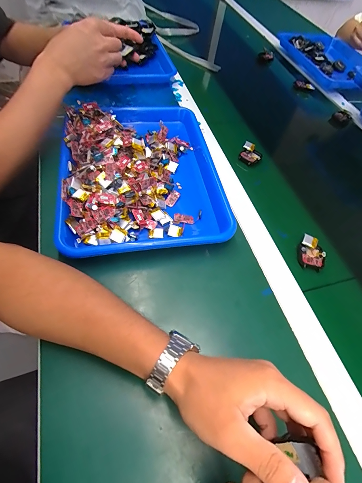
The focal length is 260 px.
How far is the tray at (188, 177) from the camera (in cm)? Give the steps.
Edge pixels: (54, 221), (236, 221)
Physical size: about 30.3 cm
Size in pixels = 236 - 54 = 182 px
Distance = focal length * physical size / size in pixels = 260 * 30.3 / 182 = 43.3 cm
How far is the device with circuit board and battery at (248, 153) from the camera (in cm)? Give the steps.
Edge pixels: (242, 146), (261, 159)
Physical size: about 4.6 cm
Size in pixels = sqrt((261 - 242)^2 + (159 - 146)^2) = 23 px
Distance = focal length * physical size / size in pixels = 260 * 4.6 / 23 = 52.0 cm
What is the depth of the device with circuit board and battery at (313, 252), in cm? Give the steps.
Edge pixels: (305, 233), (304, 268)
Physical size: about 5.4 cm
Size in pixels = sqrt((305 - 304)^2 + (268 - 233)^2) = 35 px
Distance = focal length * physical size / size in pixels = 260 * 5.4 / 35 = 40.1 cm
